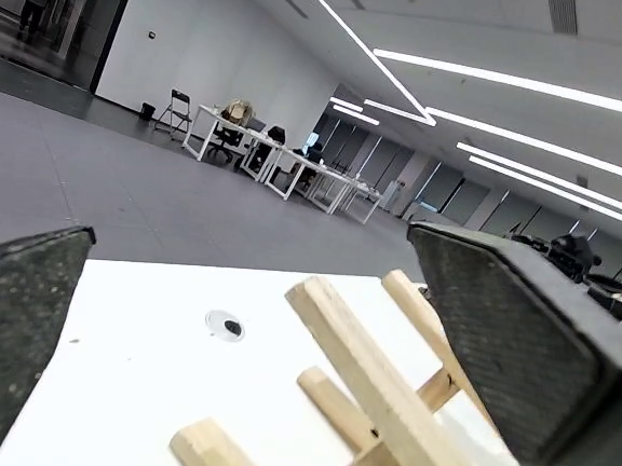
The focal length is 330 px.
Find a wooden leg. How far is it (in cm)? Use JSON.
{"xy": [417, 440], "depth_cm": 14.6}
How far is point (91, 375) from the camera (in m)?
0.29
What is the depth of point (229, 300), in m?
0.51
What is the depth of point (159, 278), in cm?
47.2
